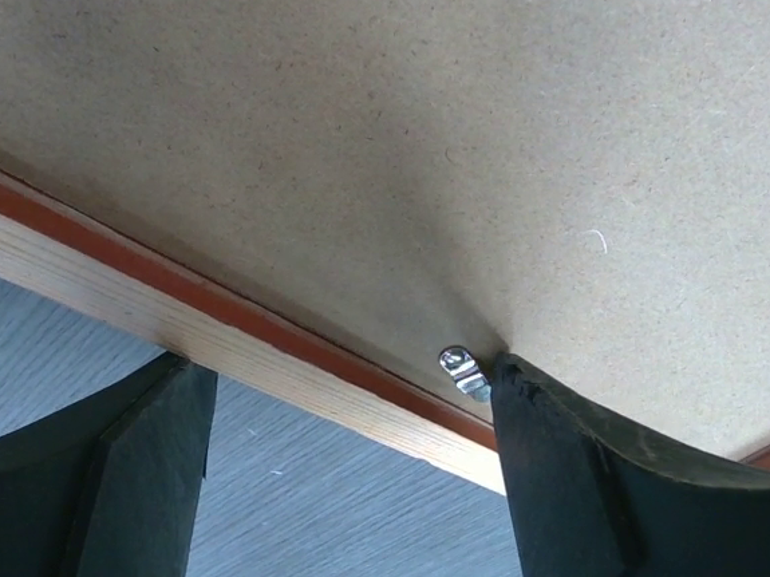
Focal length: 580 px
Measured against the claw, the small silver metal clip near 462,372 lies right.
